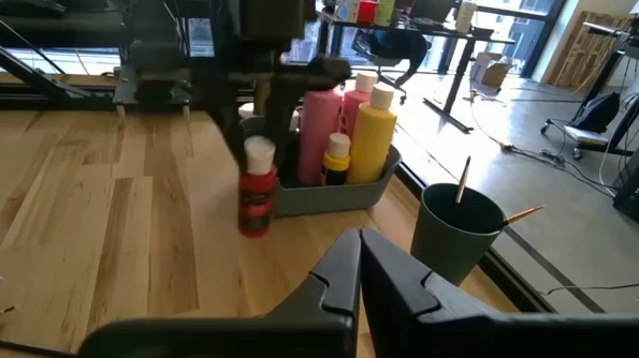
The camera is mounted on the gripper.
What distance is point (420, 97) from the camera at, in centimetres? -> Roughly 350.1 centimetres
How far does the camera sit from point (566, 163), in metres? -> Roughly 2.765 metres
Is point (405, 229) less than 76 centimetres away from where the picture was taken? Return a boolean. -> True
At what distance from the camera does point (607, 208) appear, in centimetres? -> Roughly 224.1 centimetres
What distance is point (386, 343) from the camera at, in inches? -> Roughly 3.0 inches
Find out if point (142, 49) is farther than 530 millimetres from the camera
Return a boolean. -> False
